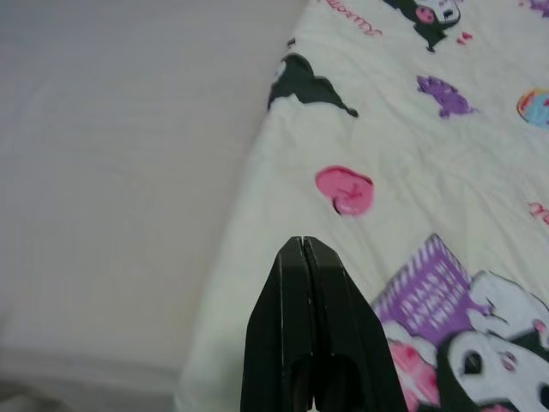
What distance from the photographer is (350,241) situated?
358 mm

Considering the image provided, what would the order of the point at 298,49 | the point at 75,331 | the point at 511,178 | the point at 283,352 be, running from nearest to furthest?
the point at 283,352 < the point at 75,331 < the point at 511,178 < the point at 298,49

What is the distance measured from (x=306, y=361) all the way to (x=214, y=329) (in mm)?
252

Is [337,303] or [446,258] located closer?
[337,303]

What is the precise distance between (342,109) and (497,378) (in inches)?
13.51

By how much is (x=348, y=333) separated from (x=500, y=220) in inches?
17.12

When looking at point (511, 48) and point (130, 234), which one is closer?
point (130, 234)

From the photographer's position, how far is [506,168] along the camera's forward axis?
478mm

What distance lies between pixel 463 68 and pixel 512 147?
7.39 inches

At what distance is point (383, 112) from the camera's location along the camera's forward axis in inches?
19.46

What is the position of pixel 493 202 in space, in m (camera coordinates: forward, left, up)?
(0.436, -0.273, 0.009)

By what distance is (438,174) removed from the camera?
1.463 ft

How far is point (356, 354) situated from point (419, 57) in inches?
25.61

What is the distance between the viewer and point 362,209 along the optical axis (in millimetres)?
385

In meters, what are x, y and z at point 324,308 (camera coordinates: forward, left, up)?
(0.075, -0.011, -0.021)

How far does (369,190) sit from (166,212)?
23.4cm

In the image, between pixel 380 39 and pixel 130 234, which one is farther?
pixel 380 39

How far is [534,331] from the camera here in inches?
13.56

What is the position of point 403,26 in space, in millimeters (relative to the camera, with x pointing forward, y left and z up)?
(648, -242, 340)

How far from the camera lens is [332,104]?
18.92 inches

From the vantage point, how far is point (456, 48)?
0.639 metres

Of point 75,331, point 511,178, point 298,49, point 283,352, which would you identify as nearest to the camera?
point 283,352

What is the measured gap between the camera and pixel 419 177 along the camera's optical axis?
435 millimetres
